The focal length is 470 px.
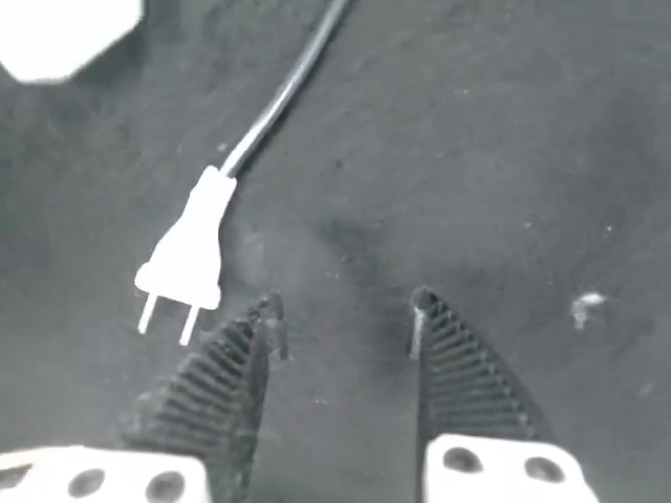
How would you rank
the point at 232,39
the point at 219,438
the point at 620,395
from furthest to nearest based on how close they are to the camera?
1. the point at 620,395
2. the point at 232,39
3. the point at 219,438

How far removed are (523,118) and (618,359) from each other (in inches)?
3.76

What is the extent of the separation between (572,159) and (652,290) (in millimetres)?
57

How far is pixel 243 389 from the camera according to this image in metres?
0.097

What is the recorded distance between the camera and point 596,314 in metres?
0.162

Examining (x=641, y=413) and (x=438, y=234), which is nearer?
(x=438, y=234)

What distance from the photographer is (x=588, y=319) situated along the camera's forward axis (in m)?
0.163

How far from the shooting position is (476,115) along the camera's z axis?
0.137 metres

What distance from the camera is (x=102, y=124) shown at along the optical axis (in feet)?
0.430

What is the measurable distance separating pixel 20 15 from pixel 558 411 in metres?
0.202

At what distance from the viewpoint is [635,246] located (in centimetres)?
15.4

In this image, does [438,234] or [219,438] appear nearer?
[219,438]

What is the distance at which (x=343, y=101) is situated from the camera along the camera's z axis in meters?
0.133

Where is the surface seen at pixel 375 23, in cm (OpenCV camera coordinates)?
(1.2, -5.9, 12.6)

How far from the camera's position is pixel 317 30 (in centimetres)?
12.6

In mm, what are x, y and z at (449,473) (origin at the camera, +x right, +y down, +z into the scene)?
(18, 34, 72)

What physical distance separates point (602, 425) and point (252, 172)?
0.159 metres

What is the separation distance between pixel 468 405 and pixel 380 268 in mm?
66

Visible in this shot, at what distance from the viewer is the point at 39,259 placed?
0.472ft

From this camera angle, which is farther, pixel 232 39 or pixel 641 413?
pixel 641 413

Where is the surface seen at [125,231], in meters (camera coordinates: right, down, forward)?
(-0.061, -0.004, 0.142)

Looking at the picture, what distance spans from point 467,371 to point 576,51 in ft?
0.311

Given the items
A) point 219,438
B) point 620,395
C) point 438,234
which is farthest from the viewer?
point 620,395
